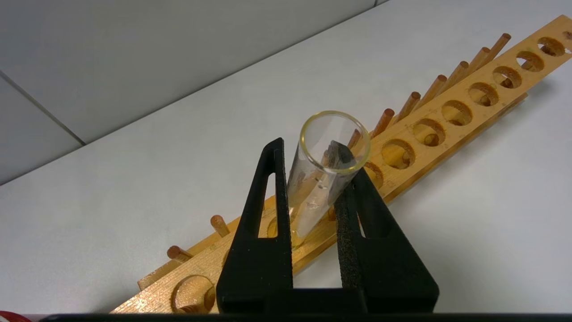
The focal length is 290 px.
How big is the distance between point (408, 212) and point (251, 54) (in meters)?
0.239

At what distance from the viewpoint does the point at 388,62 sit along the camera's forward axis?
343 millimetres

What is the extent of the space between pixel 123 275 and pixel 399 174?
0.223 meters

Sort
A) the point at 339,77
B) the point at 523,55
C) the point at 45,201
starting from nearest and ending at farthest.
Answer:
the point at 523,55, the point at 45,201, the point at 339,77

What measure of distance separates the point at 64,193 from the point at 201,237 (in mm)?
136

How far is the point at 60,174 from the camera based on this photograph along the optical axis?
27.0 cm

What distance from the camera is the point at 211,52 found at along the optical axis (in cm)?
29.9

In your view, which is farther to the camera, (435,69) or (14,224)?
(435,69)

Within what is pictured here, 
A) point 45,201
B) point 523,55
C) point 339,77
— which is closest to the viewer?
point 523,55

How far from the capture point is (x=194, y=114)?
0.303 meters

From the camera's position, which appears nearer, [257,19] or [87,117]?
[87,117]

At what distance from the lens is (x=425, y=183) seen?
0.886 feet

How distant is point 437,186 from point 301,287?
6.15 inches

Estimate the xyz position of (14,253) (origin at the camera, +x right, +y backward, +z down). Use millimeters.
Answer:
(-222, -236, 78)

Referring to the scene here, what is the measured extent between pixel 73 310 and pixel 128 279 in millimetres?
42

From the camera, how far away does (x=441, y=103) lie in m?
0.202

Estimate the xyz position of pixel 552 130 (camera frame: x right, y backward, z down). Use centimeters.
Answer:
(28.3, -30.0, -2.9)

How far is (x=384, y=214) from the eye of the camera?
0.088 m

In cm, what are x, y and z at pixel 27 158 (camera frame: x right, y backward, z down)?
(-23.8, -26.5, 0.0)

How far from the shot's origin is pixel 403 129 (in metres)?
0.192

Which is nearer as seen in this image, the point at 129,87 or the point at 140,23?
the point at 140,23

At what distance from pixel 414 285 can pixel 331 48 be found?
12.97 inches

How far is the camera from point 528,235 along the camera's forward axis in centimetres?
24.9
